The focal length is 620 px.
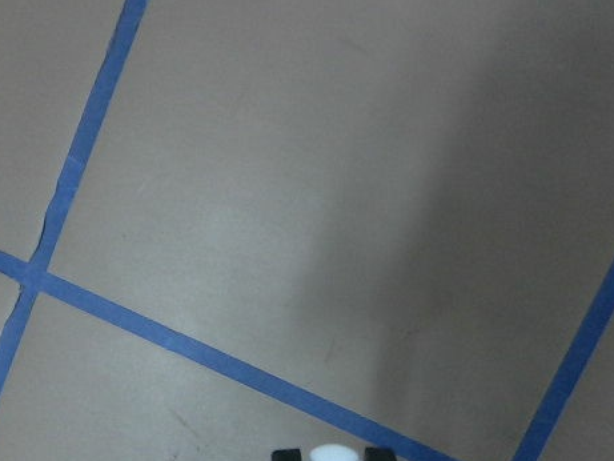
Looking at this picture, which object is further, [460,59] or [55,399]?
[55,399]

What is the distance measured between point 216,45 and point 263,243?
89 millimetres

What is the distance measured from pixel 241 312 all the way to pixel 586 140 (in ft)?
0.550

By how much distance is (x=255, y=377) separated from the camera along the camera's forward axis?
0.286 meters

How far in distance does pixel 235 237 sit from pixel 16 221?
105 millimetres

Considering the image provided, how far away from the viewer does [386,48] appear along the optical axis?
0.891ft

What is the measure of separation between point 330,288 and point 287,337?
0.031 meters

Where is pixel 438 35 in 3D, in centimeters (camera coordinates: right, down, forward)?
(5.6, -8.3, 27.0)

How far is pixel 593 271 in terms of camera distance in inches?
10.72

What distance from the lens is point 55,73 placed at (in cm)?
28.2

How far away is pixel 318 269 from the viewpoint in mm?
281

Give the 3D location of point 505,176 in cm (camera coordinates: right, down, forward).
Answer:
(8.6, -2.3, 27.2)

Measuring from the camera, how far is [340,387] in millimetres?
284

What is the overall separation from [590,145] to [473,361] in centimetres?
10.5

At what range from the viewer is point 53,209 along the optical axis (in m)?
0.287

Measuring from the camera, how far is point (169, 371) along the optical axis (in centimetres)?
28.9

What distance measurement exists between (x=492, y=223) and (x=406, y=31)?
3.55 inches

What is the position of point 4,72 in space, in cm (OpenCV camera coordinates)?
(-13.9, -7.3, 28.4)

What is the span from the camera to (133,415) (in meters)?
0.291
